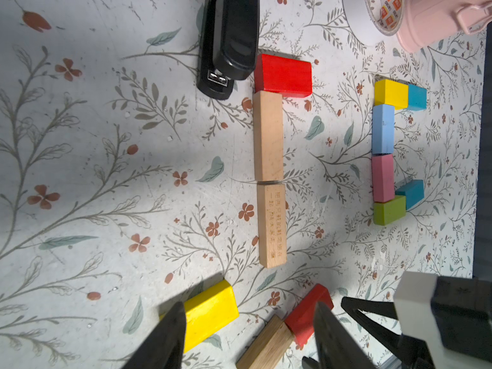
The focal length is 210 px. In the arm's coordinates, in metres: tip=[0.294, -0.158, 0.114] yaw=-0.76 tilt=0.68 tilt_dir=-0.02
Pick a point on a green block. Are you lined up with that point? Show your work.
Green block: at (390, 211)
Where the gripper would land if lowered vertically: (188, 253)
Gap right in the picture ≈ 0.283 m
Gap up in the picture ≈ 0.015 m
Picture right, in the arm's axes = (cos(yaw), sin(yaw)) = (cos(-0.76), sin(-0.76)) = (0.725, -0.689)
Picture up, in the arm's axes = (-sin(yaw), cos(yaw)) = (0.689, 0.725)
Move = gap right · picture right + gap up · picture up = 0.283 · (0.725, -0.689) + 0.015 · (0.689, 0.725) = (0.216, -0.184) m
New position = tip + move = (0.294, -0.158) + (0.216, -0.184) = (0.510, -0.342) m
Length of the move = √(0.216² + (-0.184)²) = 0.284 m
Lined up (within 0.02 m)? 0.284 ≥ 0.02, so no
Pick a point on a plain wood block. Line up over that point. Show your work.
Plain wood block: at (267, 101)
Where the gripper would land if lowered vertically: (188, 253)
Gap right in the picture ≈ 0.066 m
Gap up in the picture ≈ 0.122 m
Picture right, in the arm's axes = (cos(yaw), sin(yaw)) = (cos(-0.76), sin(-0.76)) = (0.725, -0.689)
Picture up, in the arm's axes = (-sin(yaw), cos(yaw)) = (0.689, 0.725)
Move = gap right · picture right + gap up · picture up = 0.066 · (0.725, -0.689) + 0.122 · (0.689, 0.725) = (0.132, 0.043) m
New position = tip + move = (0.294, -0.158) + (0.132, 0.043) = (0.426, -0.115) m
Length of the move = √(0.132² + 0.043²) = 0.139 m
Lined up before moving (within 0.02 m)? 0.139 ≥ 0.02, so no
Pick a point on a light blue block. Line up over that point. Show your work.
Light blue block: at (382, 111)
Where the gripper would land if lowered vertically: (188, 253)
Gap right in the picture ≈ 0.250 m
Gap up in the picture ≈ 0.141 m
Picture right, in the arm's axes = (cos(yaw), sin(yaw)) = (cos(-0.76), sin(-0.76)) = (0.725, -0.689)
Picture up, in the arm's axes = (-sin(yaw), cos(yaw)) = (0.689, 0.725)
Move = gap right · picture right + gap up · picture up = 0.250 · (0.725, -0.689) + 0.141 · (0.689, 0.725) = (0.278, -0.070) m
New position = tip + move = (0.294, -0.158) + (0.278, -0.070) = (0.572, -0.228) m
Length of the move = √(0.278² + (-0.070)²) = 0.287 m
Lined up before moving (within 0.02 m)? 0.287 ≥ 0.02, so no
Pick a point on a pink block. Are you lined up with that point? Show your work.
Pink block: at (382, 161)
Where the gripper would land if lowered vertically: (188, 253)
Gap right in the picture ≈ 0.255 m
Gap up in the picture ≈ 0.080 m
Picture right, in the arm's axes = (cos(yaw), sin(yaw)) = (cos(-0.76), sin(-0.76)) = (0.725, -0.689)
Picture up, in the arm's axes = (-sin(yaw), cos(yaw)) = (0.689, 0.725)
Move = gap right · picture right + gap up · picture up = 0.255 · (0.725, -0.689) + 0.080 · (0.689, 0.725) = (0.240, -0.118) m
New position = tip + move = (0.294, -0.158) + (0.240, -0.118) = (0.534, -0.276) m
Length of the move = √(0.240² + (-0.118)²) = 0.267 m
Lined up (within 0.02 m)? 0.267 ≥ 0.02, so no
